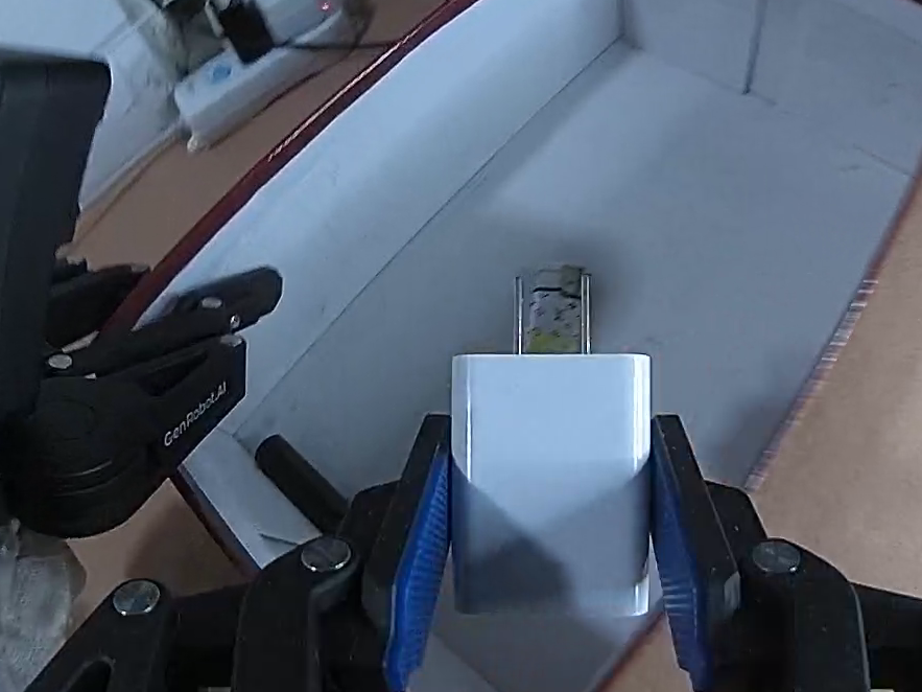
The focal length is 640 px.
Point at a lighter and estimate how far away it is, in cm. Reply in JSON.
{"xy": [558, 310], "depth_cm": 26.4}
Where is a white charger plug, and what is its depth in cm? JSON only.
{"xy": [552, 462], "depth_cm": 10.0}
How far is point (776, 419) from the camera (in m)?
0.240
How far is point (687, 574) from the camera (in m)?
0.074
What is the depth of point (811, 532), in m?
0.217
